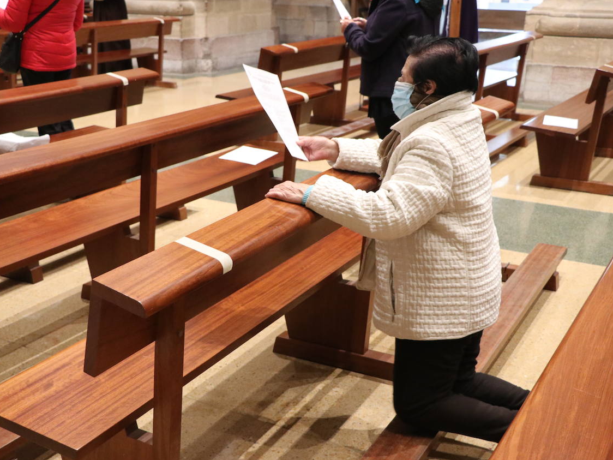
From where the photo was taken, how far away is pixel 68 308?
3215 mm

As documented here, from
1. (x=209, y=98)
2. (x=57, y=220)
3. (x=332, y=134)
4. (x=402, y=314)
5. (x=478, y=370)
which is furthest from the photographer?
(x=209, y=98)

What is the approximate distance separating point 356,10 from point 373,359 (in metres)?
10.8

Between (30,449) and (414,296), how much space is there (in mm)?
1220

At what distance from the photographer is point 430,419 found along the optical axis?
6.94 ft

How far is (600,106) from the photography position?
5.20 m

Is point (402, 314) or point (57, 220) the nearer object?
point (402, 314)

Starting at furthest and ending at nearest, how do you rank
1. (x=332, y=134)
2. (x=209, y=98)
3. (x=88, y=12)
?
(x=88, y=12)
(x=209, y=98)
(x=332, y=134)

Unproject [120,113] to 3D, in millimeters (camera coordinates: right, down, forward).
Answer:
(-990, -621, 3983)

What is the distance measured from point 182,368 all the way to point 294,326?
4.09 ft

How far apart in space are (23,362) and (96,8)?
653 centimetres

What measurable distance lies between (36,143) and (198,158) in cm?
224

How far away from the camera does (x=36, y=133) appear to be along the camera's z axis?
6272 millimetres

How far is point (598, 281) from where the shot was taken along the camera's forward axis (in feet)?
5.92

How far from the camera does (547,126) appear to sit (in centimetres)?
515

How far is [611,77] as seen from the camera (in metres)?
4.81

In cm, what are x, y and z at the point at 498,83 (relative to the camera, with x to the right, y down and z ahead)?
(180, -138, 711)

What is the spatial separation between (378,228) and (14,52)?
3.46 m

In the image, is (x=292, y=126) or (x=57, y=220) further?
(x=57, y=220)

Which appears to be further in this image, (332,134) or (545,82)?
(545,82)

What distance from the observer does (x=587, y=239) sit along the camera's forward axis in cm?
428

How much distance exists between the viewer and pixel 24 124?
11.3ft

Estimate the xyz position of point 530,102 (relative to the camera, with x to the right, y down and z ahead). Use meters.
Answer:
(2.44, -1.38, 8.24)
